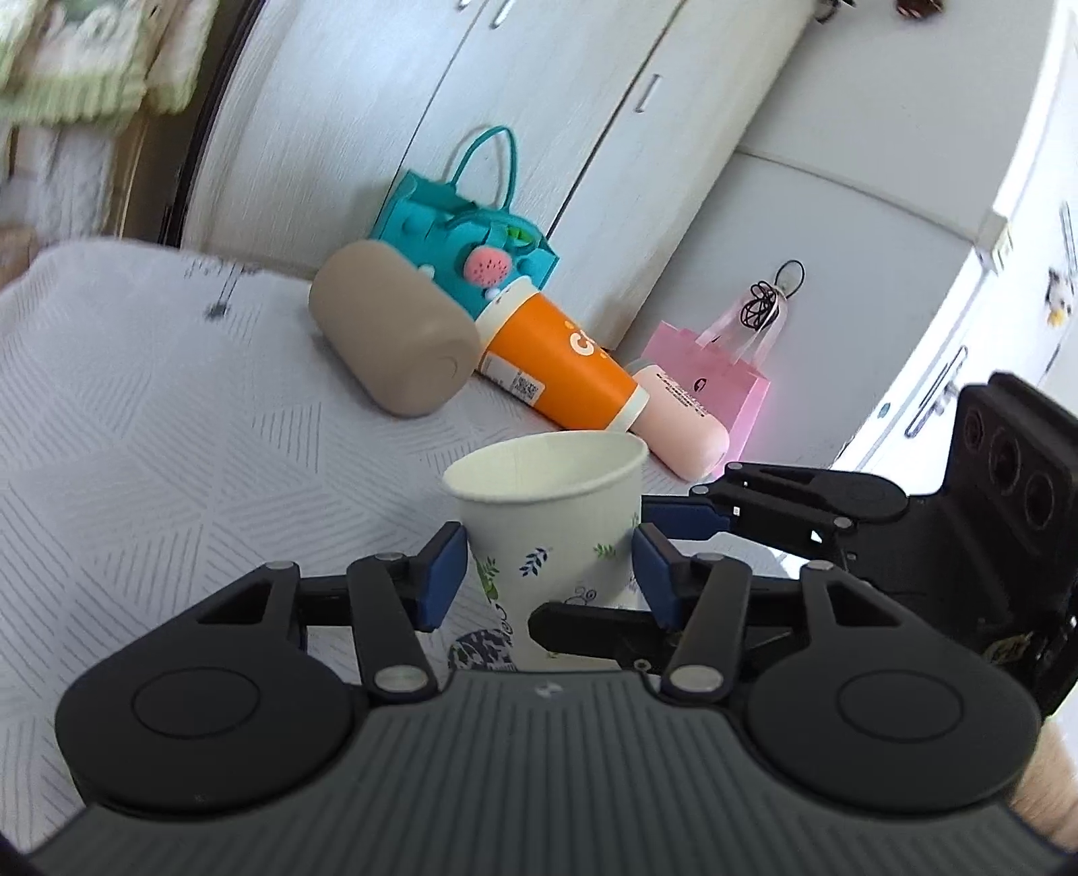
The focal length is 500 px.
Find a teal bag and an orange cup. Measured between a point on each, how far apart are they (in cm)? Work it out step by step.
Teal bag: pixel (424, 220), depth: about 68.7 cm
Orange cup: pixel (540, 357), depth: about 36.0 cm
Gap across the image: about 30.0 cm
Depth gap = 68.7 - 36.0 = 32.7 cm
Straight-line distance = sqrt(gap across the image^2 + depth gap^2) = sqrt(30.0^2 + 32.7^2) = 44.4 cm
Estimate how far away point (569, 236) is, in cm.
103.6
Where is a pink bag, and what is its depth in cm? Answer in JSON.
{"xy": [716, 366], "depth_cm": 96.4}
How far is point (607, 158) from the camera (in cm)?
95.0
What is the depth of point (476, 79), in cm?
74.4
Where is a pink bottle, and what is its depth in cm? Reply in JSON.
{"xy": [675, 427], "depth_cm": 41.7}
